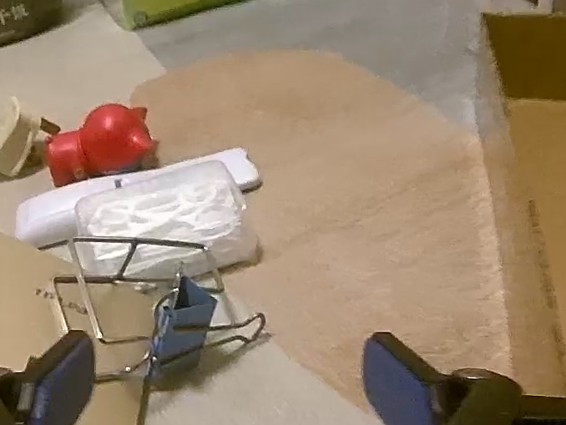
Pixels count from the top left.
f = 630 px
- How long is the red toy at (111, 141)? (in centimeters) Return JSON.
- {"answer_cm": 6.5}
